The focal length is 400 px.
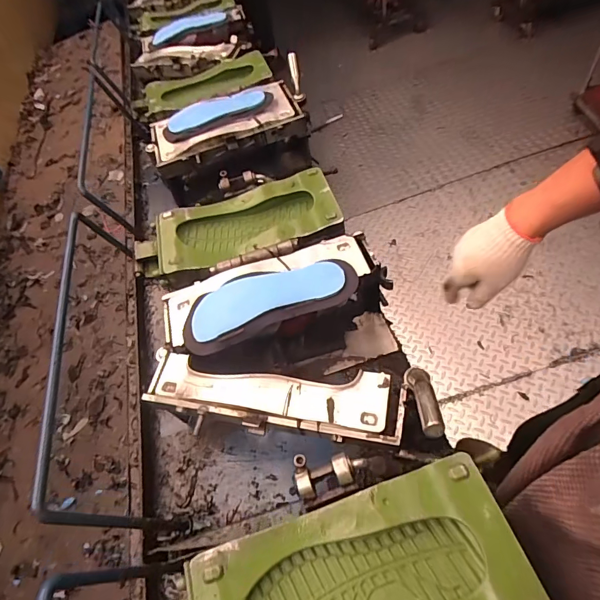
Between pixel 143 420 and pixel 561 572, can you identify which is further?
pixel 143 420

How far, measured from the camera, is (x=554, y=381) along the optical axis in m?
1.297

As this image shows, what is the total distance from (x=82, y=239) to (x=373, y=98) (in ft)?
7.011

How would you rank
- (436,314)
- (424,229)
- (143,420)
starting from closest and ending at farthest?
(143,420) < (436,314) < (424,229)

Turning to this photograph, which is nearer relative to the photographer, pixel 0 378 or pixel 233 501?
pixel 233 501

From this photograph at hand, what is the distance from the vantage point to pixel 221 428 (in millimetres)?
702

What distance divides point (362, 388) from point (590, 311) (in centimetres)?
132.1

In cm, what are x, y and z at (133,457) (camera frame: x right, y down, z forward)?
(-29.6, 28.0, 70.9)

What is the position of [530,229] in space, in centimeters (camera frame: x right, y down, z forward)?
(25.5, -7.8, 44.0)

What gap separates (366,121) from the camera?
8.026 ft

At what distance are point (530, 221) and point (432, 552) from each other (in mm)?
385

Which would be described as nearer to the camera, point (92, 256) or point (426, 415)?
point (426, 415)

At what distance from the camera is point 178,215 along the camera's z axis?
2.618ft

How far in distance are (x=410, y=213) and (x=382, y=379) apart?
4.836 feet

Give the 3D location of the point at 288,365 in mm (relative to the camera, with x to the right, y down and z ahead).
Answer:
(-20, 117, 718)

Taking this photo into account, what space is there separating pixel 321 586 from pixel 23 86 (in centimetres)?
238.6

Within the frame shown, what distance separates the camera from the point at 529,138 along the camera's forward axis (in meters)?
2.085

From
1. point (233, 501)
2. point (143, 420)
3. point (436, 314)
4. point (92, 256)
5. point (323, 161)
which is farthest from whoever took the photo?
point (323, 161)

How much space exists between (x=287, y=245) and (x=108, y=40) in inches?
77.82

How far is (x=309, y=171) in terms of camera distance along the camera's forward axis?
808mm

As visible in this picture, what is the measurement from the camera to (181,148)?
974 mm

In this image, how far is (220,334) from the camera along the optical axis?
0.598 meters

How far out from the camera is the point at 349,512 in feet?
1.483
